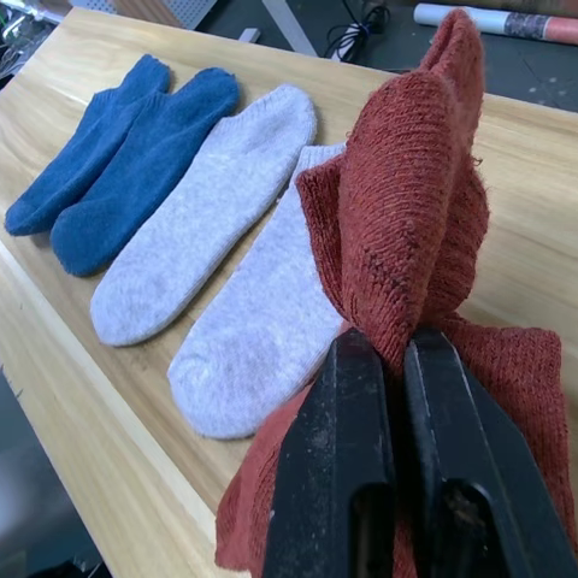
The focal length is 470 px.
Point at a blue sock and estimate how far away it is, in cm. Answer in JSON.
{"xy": [114, 108], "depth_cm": 38.5}
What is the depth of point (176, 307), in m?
0.262
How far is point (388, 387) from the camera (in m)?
0.083
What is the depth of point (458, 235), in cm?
10.5
